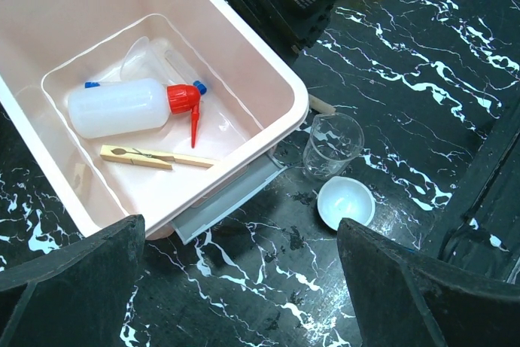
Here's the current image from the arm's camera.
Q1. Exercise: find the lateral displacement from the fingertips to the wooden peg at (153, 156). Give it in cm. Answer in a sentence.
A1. Compared with the fingertips, the wooden peg at (153, 156) sits off to the side by 10.9 cm to the left.

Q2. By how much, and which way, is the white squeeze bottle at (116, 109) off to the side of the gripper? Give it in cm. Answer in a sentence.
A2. The side offset from the fingertips to the white squeeze bottle at (116, 109) works out to 14.6 cm to the left.

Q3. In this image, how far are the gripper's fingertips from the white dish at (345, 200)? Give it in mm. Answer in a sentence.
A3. The distance from the fingertips to the white dish at (345, 200) is 258 mm.

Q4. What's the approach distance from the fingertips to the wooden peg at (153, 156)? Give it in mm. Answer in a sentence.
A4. Projected onto the approach axis, the distance from the fingertips to the wooden peg at (153, 156) comes to 198 mm.

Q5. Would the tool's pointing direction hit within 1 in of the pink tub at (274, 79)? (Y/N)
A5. N

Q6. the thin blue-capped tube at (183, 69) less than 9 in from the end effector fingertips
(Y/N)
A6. N

